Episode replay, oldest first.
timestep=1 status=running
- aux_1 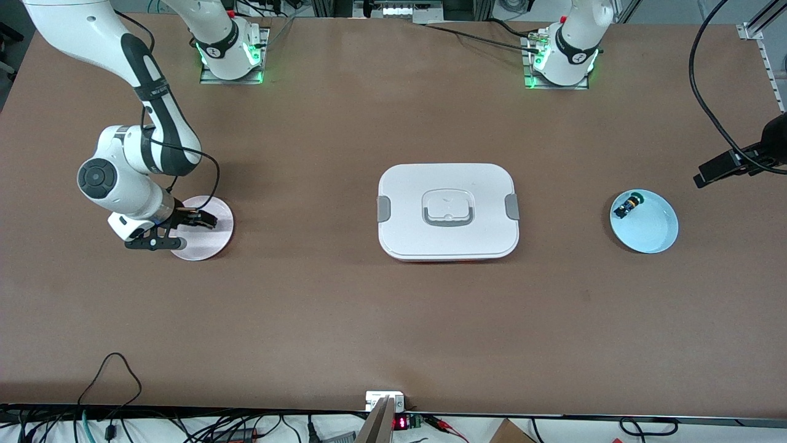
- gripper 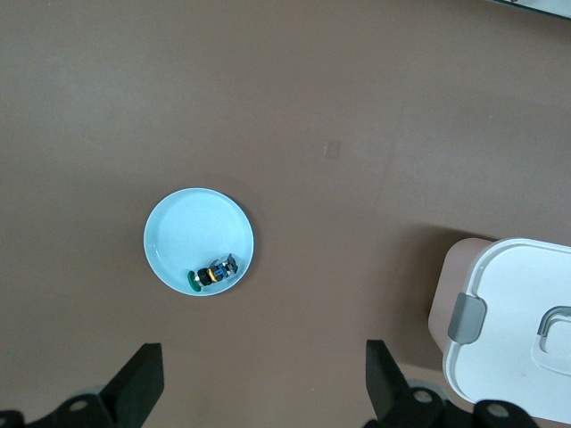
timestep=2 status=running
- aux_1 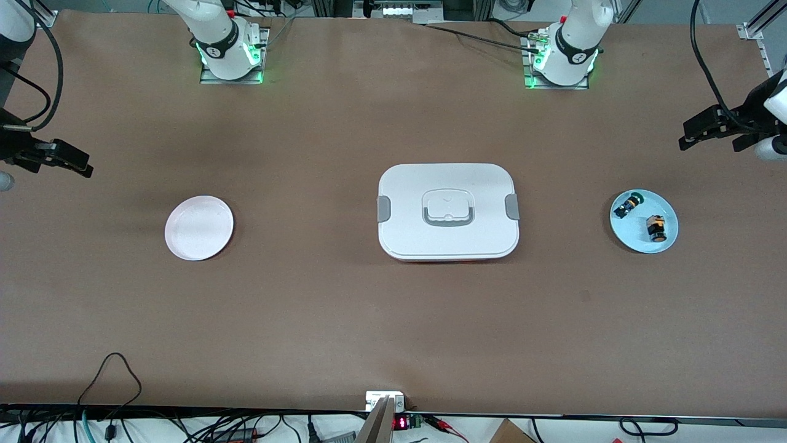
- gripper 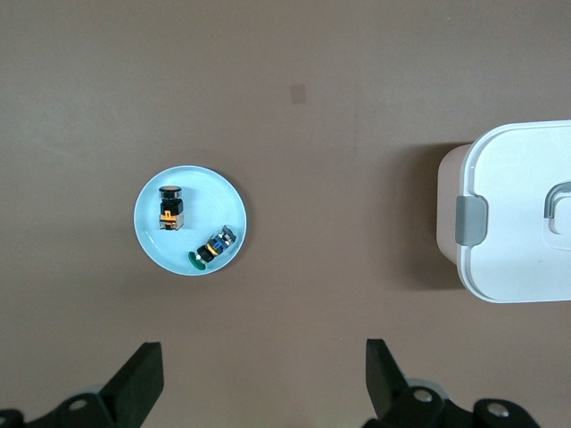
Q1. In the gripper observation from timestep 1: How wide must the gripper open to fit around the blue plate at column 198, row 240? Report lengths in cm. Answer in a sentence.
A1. I'd put it at 18.8 centimetres.

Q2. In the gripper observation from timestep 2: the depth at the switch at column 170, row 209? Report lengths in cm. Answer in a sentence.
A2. It's about 55.1 centimetres away.

